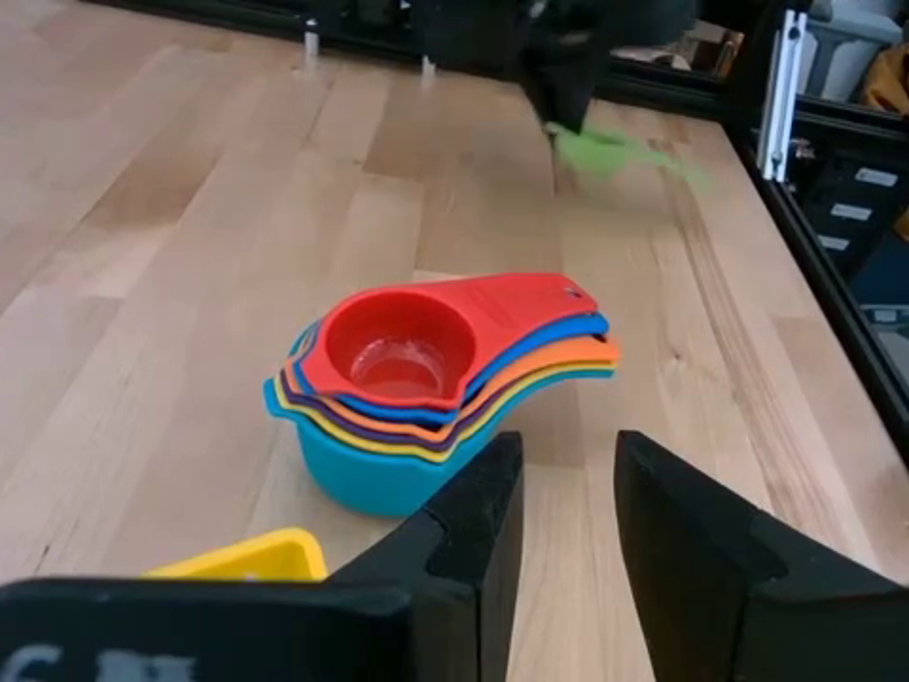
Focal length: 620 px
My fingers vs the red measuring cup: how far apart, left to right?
left by 2.0 inches

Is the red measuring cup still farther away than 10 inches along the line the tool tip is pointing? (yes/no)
no

